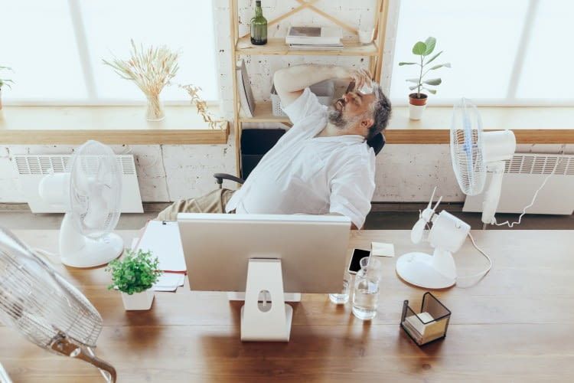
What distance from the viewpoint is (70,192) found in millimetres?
1439

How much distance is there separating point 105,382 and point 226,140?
2006 millimetres

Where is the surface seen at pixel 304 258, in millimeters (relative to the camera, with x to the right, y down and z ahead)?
(52, 203, 1354)

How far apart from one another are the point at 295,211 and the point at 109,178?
0.95 meters

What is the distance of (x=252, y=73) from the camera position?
3035 mm

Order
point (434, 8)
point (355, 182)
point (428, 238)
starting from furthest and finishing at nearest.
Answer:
1. point (434, 8)
2. point (355, 182)
3. point (428, 238)

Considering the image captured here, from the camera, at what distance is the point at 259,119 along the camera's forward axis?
2861 mm

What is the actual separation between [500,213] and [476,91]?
94 cm

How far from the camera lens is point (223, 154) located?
10.6 ft

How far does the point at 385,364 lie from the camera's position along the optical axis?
133 cm

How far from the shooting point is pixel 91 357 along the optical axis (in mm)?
1123

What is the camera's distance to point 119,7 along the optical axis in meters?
2.96

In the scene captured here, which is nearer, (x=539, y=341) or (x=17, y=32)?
(x=539, y=341)

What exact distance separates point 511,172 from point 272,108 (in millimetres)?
1777

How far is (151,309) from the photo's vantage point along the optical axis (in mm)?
1509

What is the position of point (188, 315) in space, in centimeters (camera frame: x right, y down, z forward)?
(-33, 41, 149)

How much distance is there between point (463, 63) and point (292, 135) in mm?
1542

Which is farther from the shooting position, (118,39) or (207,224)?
(118,39)

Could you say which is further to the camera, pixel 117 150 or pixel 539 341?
pixel 117 150

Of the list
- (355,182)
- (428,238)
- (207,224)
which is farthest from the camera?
(355,182)

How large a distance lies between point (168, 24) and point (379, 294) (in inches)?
92.3

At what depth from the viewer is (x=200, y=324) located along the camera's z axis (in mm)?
1453

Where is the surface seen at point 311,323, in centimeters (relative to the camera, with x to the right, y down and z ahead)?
(8, 43, 147)
